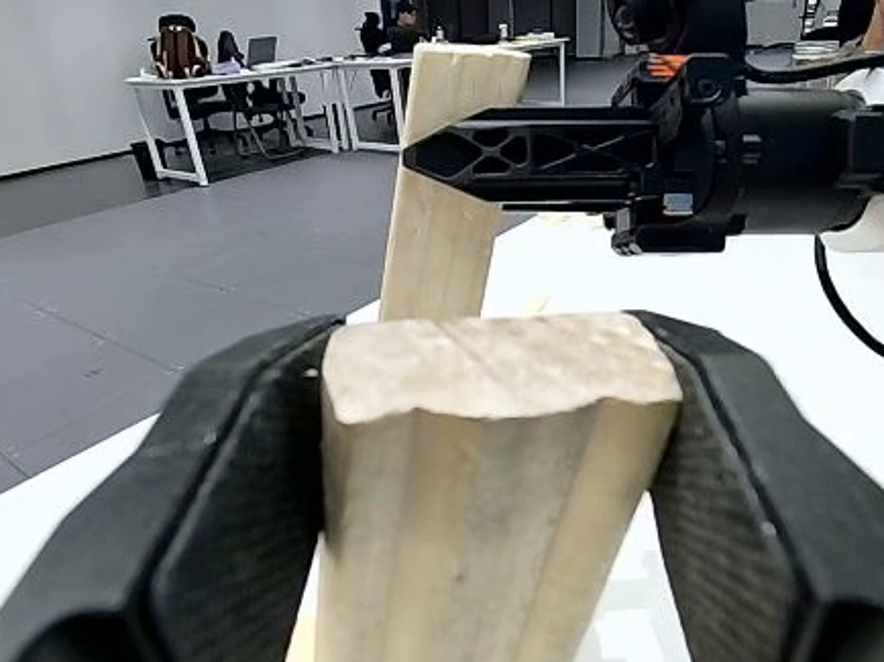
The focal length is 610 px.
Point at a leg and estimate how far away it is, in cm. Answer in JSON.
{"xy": [491, 451], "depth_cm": 6.9}
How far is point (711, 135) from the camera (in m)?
0.190
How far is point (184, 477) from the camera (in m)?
0.057
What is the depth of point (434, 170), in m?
0.195
